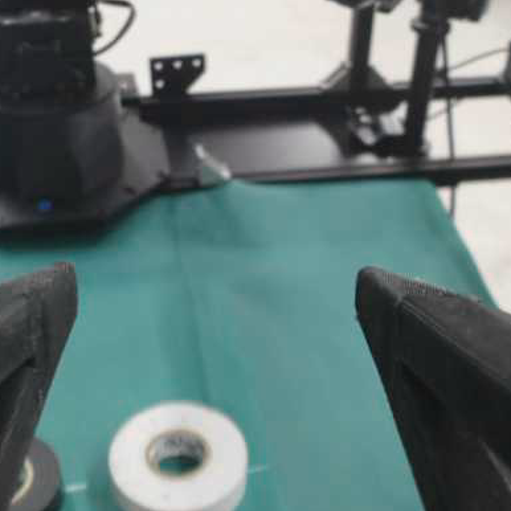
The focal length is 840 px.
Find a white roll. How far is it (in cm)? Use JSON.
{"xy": [160, 499], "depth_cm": 44.7}
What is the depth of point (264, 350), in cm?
57.9
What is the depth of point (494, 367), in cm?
10.4
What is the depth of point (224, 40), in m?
2.877
